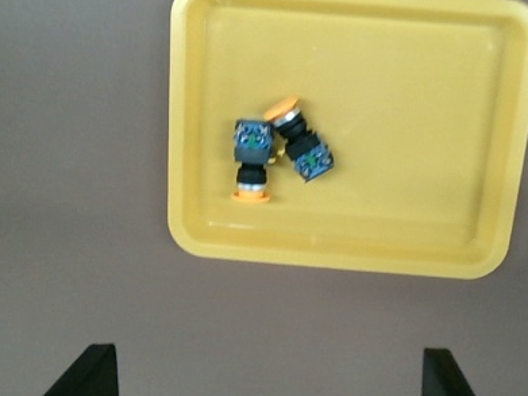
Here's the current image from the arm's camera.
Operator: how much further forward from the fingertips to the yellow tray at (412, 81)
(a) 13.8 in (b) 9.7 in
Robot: (a) 13.8 in
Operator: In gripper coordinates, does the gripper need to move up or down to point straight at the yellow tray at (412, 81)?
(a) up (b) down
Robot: (a) up
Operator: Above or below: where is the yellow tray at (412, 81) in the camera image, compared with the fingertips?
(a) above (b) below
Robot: (a) above
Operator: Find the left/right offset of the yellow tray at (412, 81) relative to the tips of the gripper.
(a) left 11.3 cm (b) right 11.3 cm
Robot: (b) right 11.3 cm
